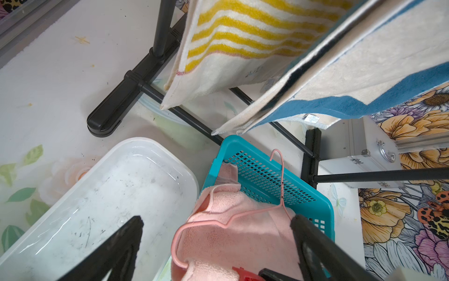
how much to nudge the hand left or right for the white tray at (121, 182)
For the white tray at (121, 182): 0.177 metres to the left.
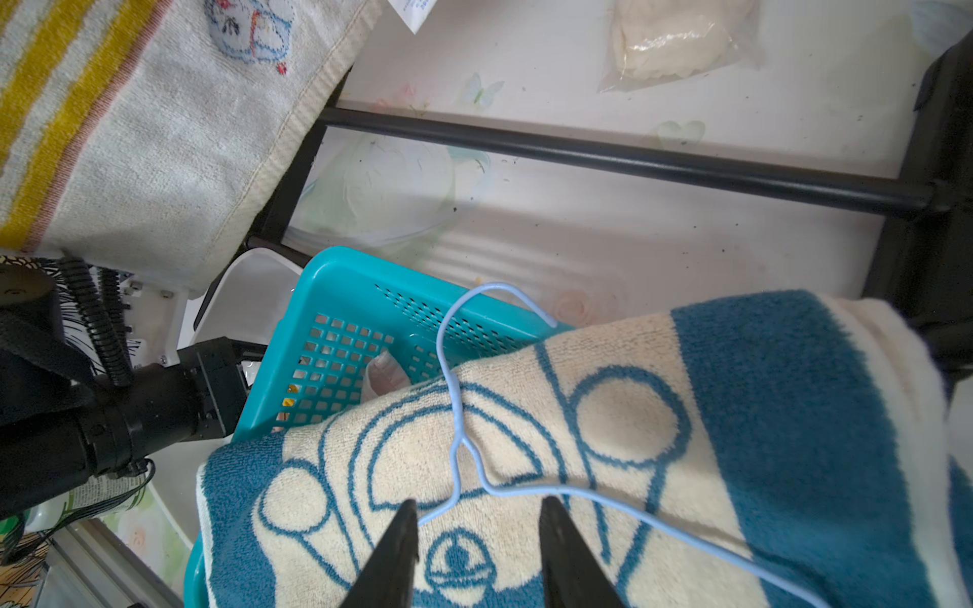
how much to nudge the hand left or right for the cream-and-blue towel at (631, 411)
For the cream-and-blue towel at (631, 411): 0.062 metres to the right.
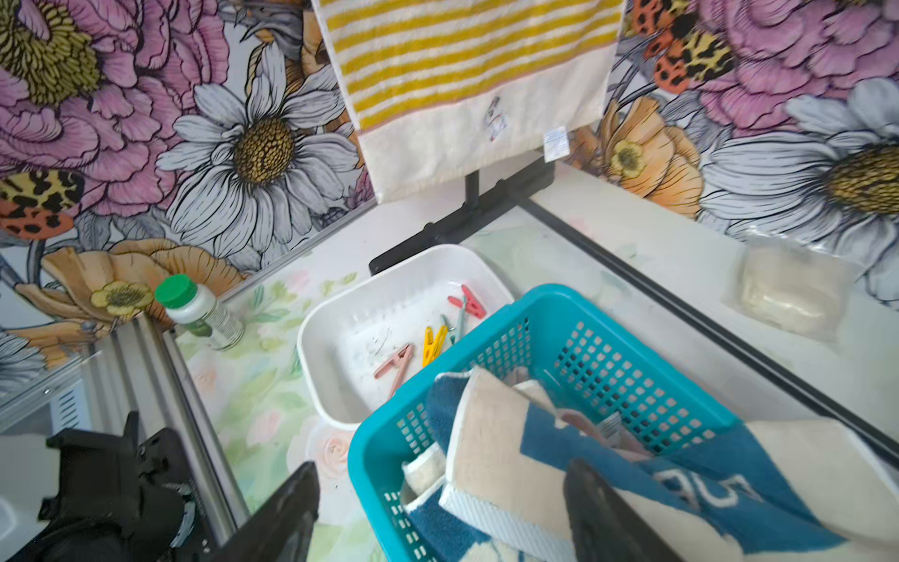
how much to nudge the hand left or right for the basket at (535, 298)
For the basket at (535, 298): 0.094 metres to the right.
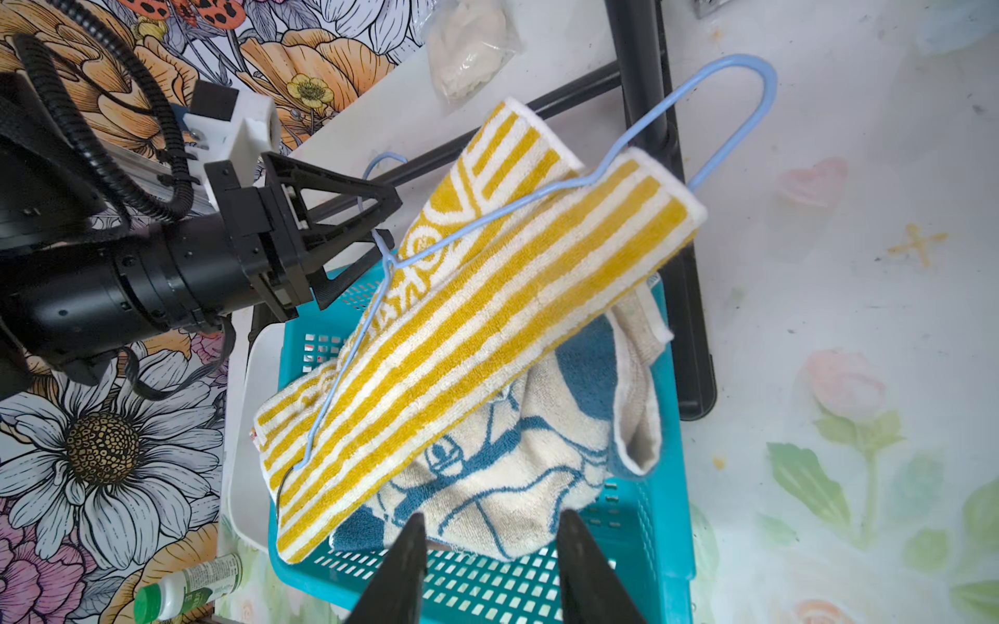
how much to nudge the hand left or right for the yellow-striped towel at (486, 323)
For the yellow-striped towel at (486, 323): 0.004 metres to the left.
